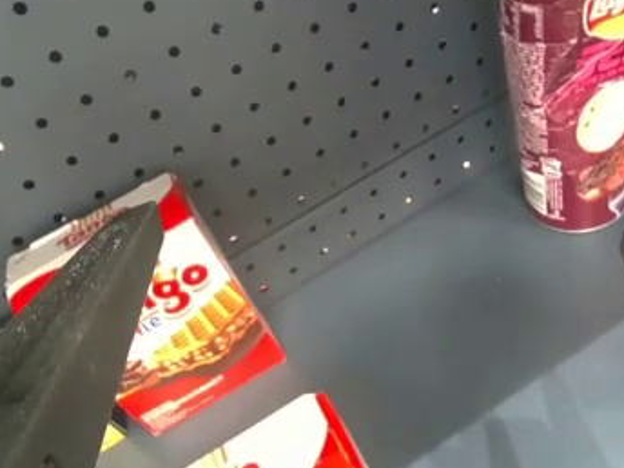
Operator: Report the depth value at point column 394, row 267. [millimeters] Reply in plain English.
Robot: From the lens, point column 394, row 267 is about 411 millimeters away.
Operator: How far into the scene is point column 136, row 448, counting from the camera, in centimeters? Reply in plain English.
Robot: The estimated depth of point column 136, row 448 from the camera is 37.0 centimeters.
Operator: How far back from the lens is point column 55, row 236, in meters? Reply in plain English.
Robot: From the lens, point column 55, row 236 is about 0.322 meters away.
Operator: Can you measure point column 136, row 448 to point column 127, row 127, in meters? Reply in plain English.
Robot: Point column 127, row 127 lies at a distance from point column 136, row 448 of about 0.197 meters.
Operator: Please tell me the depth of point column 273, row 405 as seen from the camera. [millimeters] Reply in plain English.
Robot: The camera is separated from point column 273, row 405 by 364 millimeters.
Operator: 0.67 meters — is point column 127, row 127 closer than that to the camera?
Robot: yes
